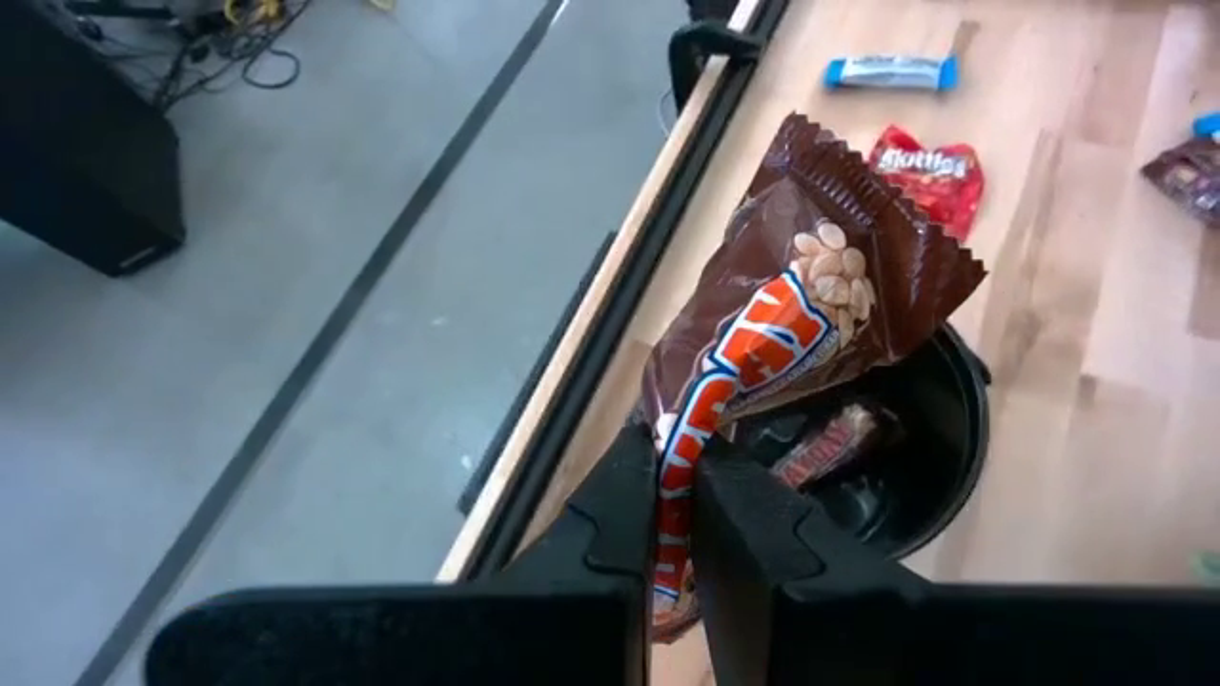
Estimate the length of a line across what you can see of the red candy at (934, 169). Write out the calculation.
True span ~ 8.1 cm
Opposite edges: (889, 128), (977, 207)
Apparent span = sqrt((977 - 889)**2 + (207 - 128)**2) = 118 px
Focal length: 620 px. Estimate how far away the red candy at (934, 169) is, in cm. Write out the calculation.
Distance = focal length * true span / apparent span = 620 * 8.1 / 118 = 42.6 cm
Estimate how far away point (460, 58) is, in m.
1.974
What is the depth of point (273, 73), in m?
2.206
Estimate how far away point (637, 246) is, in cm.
45.2
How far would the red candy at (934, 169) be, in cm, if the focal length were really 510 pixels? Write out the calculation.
Distance = focal length * true span / apparent span = 510 * 8.1 / 118 = 35.0 cm
